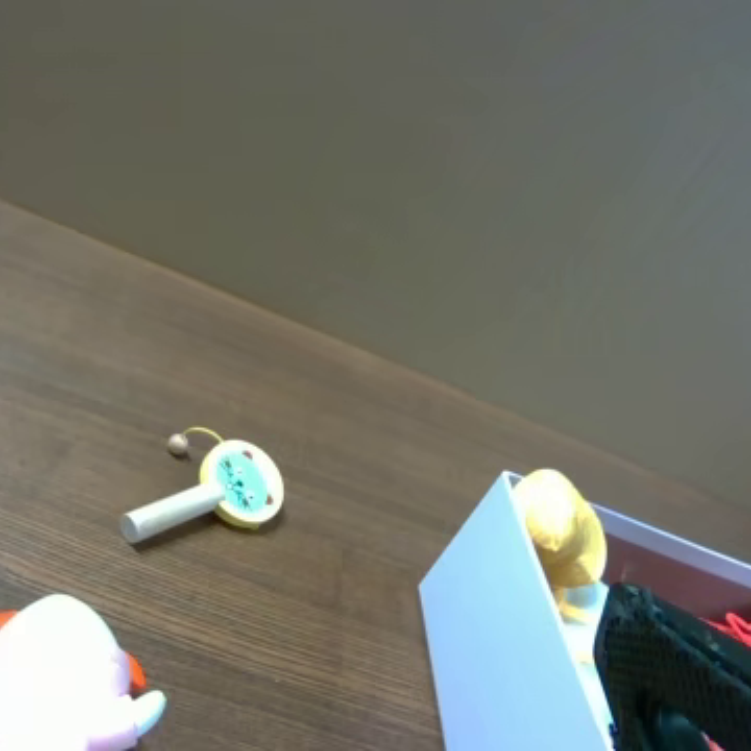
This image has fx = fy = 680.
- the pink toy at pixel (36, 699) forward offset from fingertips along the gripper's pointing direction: 7.1 cm.
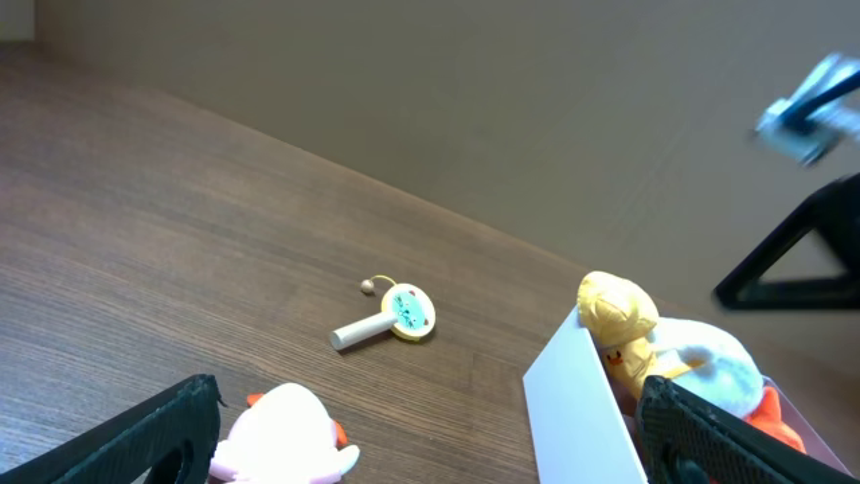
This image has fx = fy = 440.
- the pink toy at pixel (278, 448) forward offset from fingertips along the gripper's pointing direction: 7.2 cm.
